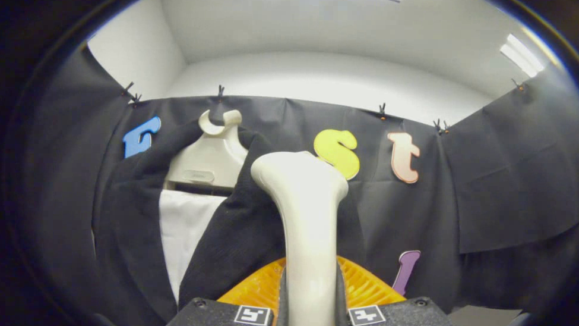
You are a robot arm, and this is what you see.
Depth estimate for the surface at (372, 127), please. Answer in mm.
around 843 millimeters
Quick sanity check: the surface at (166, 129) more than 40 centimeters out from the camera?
yes
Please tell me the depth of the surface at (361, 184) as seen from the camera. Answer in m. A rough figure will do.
around 0.70 meters
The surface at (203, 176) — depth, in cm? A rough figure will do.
around 22 centimeters
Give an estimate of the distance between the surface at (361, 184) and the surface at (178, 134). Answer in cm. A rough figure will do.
around 65 centimeters
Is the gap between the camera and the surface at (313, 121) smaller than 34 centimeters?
no
